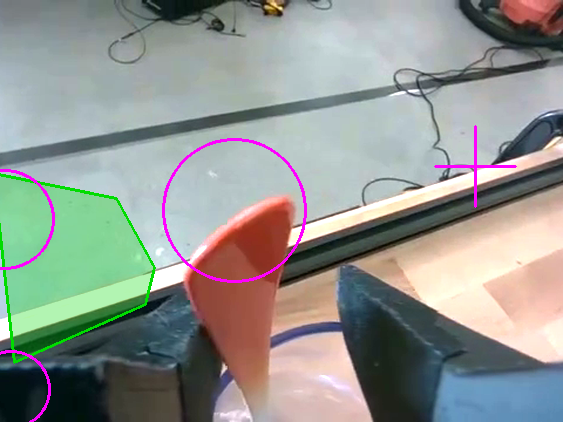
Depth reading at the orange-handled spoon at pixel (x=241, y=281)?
Looks like 0.073 m.

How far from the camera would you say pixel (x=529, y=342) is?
Depth: 0.282 m.

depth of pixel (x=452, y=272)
0.308 m from the camera.

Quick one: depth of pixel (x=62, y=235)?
I'd say 1.197 m.

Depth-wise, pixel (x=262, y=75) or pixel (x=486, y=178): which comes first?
That's pixel (x=486, y=178).

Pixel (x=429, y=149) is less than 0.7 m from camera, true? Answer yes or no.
No.

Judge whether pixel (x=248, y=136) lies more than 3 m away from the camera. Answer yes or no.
No.

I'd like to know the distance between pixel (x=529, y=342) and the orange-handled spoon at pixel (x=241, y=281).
About 0.289 m, straight-line.

